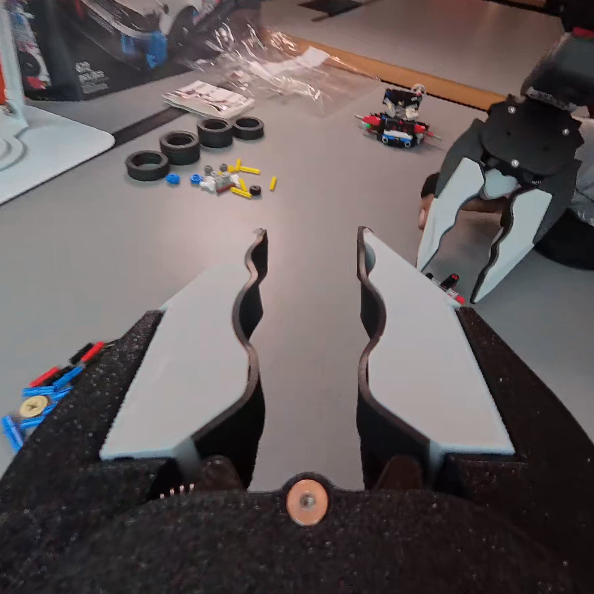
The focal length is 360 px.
(1) How far does the spot at column 567, row 14 lie from the point of view of this shot? (Unit: centimeters) Roughly is fine. Digits only.
Solution: 263
(2) Hey, which is nearer the camera, the grey tabletop at column 180, row 261 or the spot at column 42, row 395?
Solution: spot at column 42, row 395
(3) Compare the depth of the spot at column 302, row 320 and the spot at column 531, row 455; which is closer to the camera?
Solution: spot at column 531, row 455
(4) How far off is the spot at column 442, row 481 from whoever took this picture? (Unit: centimeters) Roughly is fine. Digits only.
Solution: 7
(5) How far does the camera sit from the spot at column 541, row 181? (Unit: centimeters) Roughly is fine. Digits only.
Solution: 26
(6) Depth estimate for the spot at column 479, row 133, please. (Unit: centimeters) Roughly is fine. Digits only.
Solution: 27
(7) How much distance lies between the grey tabletop at column 180, row 261 and the spot at column 531, row 455, point to point? (Unit: centimeters) Roughly is fine. Digits only.
Solution: 30
